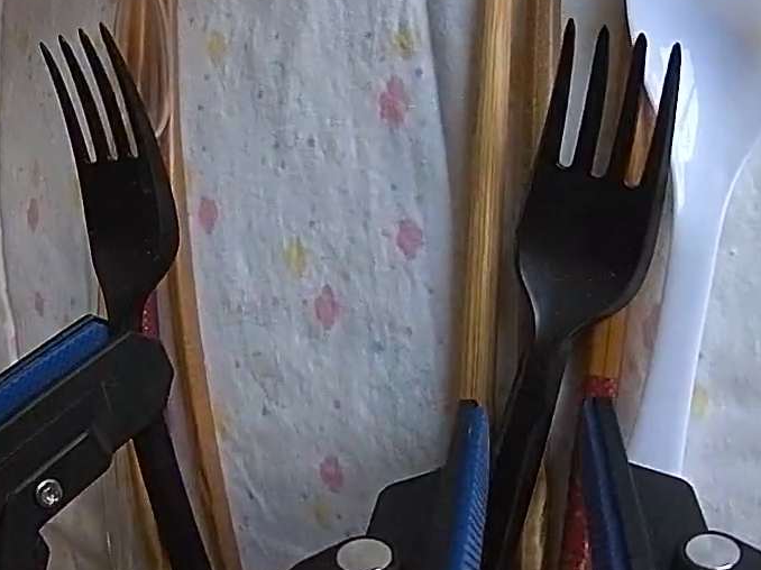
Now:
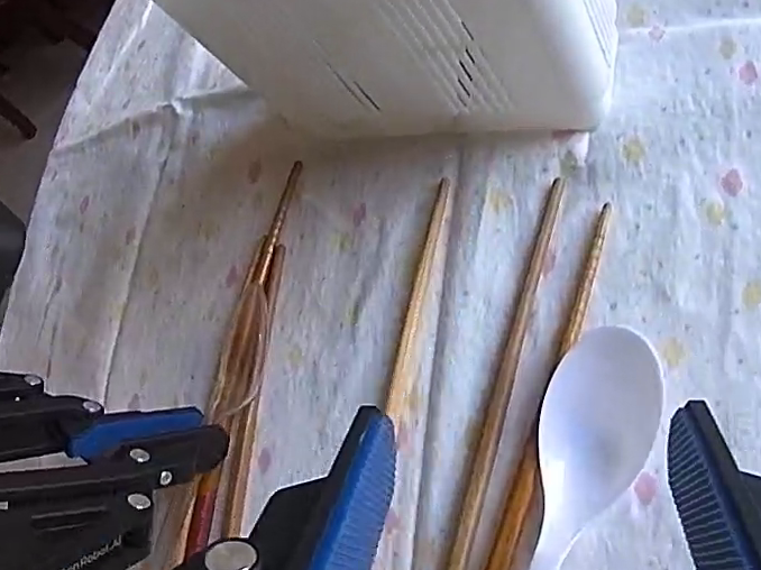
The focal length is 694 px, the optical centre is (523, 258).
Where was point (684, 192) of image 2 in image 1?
out of view
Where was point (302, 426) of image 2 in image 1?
[249, 142]
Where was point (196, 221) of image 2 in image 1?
out of view
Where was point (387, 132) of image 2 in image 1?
out of view
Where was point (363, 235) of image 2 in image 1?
out of view
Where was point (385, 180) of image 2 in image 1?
out of view
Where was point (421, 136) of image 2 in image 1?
out of view
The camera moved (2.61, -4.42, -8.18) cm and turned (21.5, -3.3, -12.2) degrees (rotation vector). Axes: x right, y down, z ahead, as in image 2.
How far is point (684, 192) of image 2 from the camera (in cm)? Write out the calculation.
In image 1: out of view, so can't triangulate
Depth ≈ 23.4 cm
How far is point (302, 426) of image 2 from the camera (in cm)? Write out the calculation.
In image 1: (249, 142)
Lens distortion: too large to triangulate
Depth ≈ 24.9 cm
